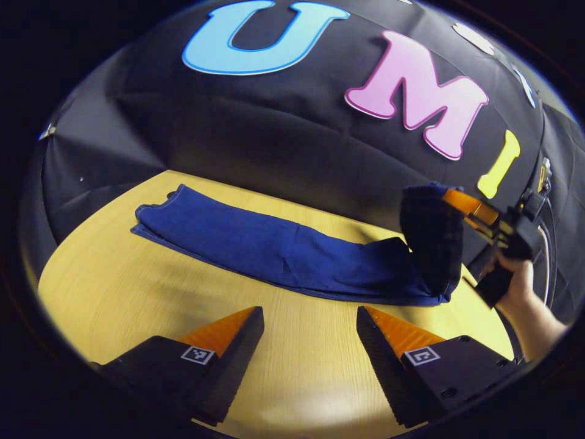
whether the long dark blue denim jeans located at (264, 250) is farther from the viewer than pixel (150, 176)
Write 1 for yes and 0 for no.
0

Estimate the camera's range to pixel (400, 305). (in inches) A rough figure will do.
About 12 inches.

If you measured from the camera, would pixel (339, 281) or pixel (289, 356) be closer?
Pixel (289, 356).

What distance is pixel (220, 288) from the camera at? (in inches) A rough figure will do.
About 10 inches.

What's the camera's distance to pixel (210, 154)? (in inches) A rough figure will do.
About 17 inches.

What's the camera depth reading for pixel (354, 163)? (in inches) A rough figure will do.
About 16 inches.

